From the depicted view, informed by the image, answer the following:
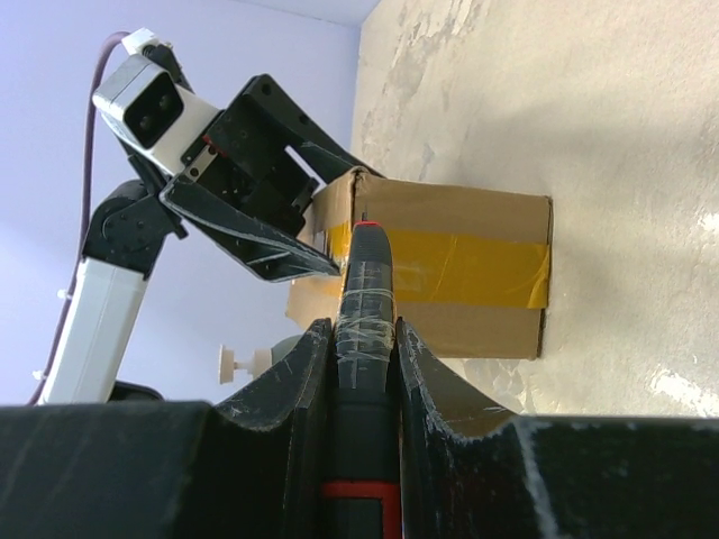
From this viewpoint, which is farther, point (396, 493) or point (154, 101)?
point (154, 101)

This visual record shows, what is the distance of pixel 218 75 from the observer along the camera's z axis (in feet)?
2.409

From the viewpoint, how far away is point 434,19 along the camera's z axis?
47.8 cm

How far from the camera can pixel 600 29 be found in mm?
255

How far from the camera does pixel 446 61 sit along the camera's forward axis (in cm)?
44.3

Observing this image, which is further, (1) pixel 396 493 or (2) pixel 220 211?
(2) pixel 220 211

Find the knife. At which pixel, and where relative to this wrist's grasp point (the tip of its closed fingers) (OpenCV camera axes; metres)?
(365, 304), offset (0.001, -0.009, -0.016)

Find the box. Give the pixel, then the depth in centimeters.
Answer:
(472, 271), 27.1 centimeters

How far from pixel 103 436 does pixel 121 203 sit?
385mm

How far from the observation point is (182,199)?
0.908 feet

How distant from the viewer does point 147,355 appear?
31.00 inches

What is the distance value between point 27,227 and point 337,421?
0.808 metres

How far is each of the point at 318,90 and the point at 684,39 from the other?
66.0 cm

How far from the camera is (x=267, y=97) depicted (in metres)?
0.304

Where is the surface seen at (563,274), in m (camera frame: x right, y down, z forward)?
(0.122, -0.001, 0.276)

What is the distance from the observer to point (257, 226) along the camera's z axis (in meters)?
0.284

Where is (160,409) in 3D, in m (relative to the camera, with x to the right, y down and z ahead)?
(-0.017, 0.011, 0.037)

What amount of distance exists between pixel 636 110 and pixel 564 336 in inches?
5.25

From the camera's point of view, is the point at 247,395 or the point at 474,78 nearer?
the point at 247,395
